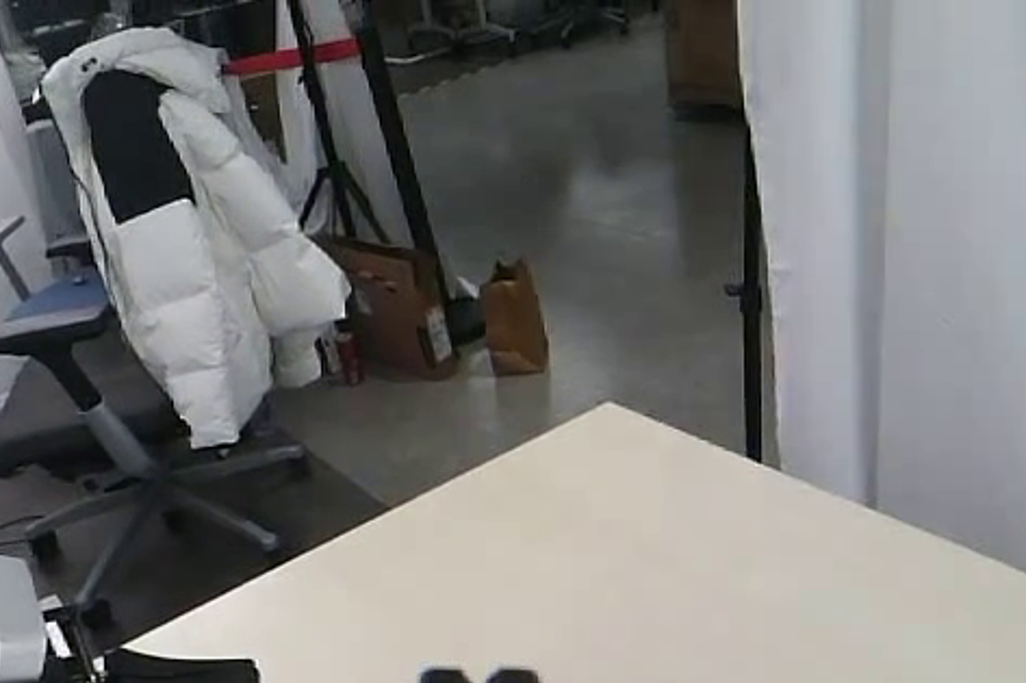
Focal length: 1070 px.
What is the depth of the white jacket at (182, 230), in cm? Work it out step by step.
Real size ~ 39.2 cm
Endpoints: (102, 276), (280, 176)
Size in the image = sqrt((280 - 102)**2 + (276 - 176)**2) = 204 px
Distance from the camera = focal length * real size / size in the image = 1070 * 39.2 / 204 = 205.6 cm
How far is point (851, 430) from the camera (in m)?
1.196
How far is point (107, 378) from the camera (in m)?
2.218
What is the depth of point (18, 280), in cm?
299.5
